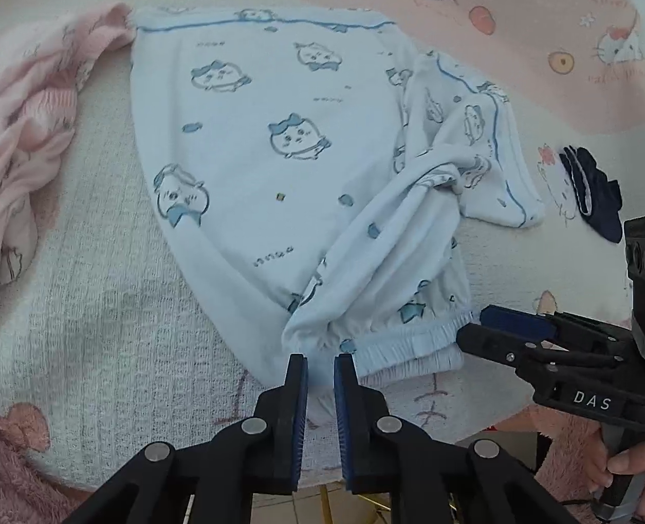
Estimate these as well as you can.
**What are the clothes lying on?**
A pale, textured cloth with cartoon prints

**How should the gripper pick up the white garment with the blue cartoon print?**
Pinch a fold of the fabric gently between the jaws and lift slowly so it doesn't snag or stretch.

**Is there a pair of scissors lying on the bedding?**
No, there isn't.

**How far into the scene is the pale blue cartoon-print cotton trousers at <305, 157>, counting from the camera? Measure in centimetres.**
about 19.5 cm

